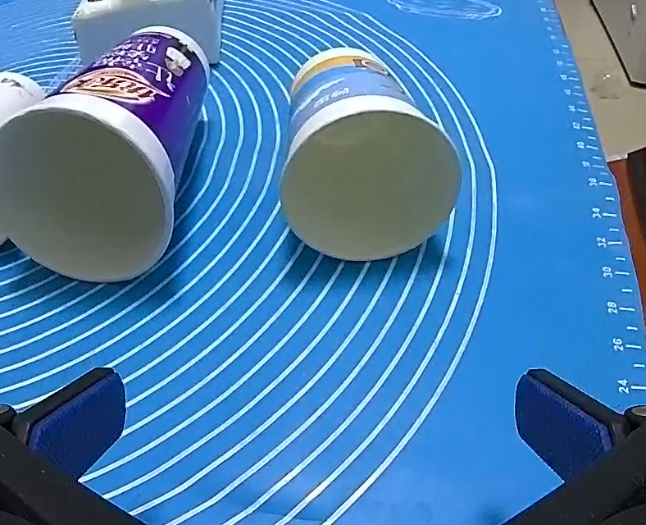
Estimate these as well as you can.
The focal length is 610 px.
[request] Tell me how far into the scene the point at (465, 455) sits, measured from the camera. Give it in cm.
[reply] 18.9 cm
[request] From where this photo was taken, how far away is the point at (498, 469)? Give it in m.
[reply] 0.185 m
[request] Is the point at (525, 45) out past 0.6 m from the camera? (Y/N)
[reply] N
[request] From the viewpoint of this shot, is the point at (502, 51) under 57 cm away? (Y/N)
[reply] Y
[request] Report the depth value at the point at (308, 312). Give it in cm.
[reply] 23.3 cm
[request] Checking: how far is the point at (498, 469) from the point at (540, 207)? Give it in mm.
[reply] 135 mm
